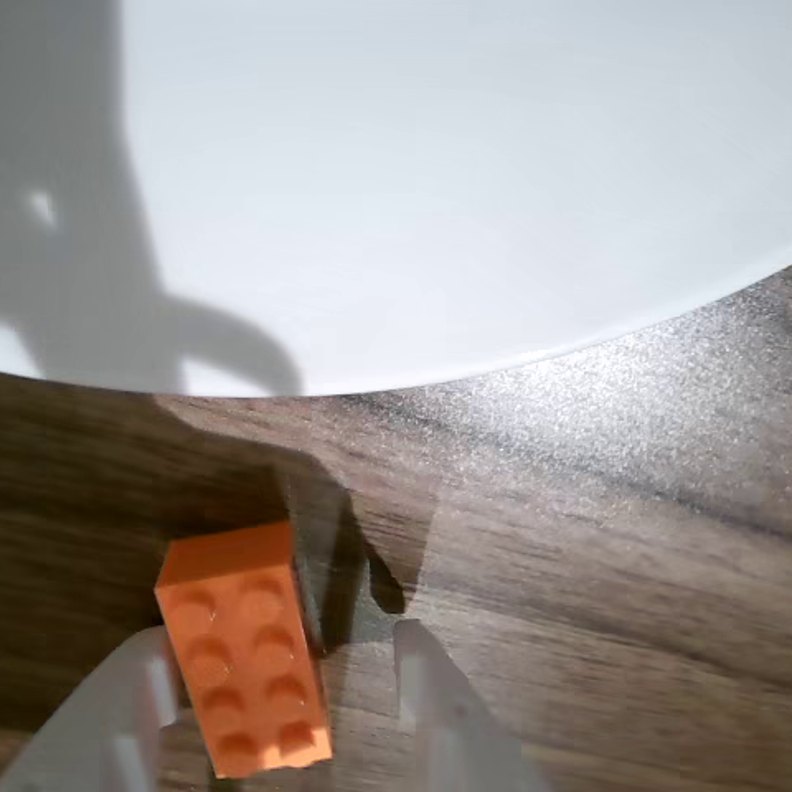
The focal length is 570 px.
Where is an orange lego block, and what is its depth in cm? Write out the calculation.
Position in the image: (228, 601)
Endpoints: (181, 664), (306, 641)
Size in pixels = sqrt((306 - 181)**2 + (664 - 641)**2) = 127 px
True size ~ 1.8 cm
Depth = focal length * true size / size in pixels = 570 * 1.8 / 127 = 8.1 cm
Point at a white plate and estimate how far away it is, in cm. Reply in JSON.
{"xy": [192, 197], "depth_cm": 6.6}
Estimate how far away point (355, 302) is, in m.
0.067
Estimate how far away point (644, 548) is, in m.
0.101
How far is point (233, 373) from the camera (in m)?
0.066
